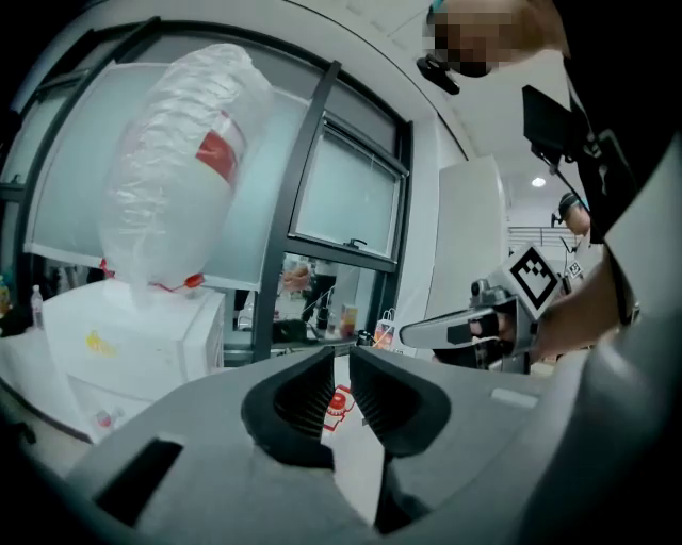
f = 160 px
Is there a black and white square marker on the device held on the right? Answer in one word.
Yes
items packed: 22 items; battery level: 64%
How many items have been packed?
22 items
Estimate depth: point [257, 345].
68.0 centimeters
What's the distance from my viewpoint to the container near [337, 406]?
45.1 centimeters
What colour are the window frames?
The window frames are dark grey.
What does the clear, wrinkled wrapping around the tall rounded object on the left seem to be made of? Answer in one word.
Plastic
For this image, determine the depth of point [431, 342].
15.3 centimeters
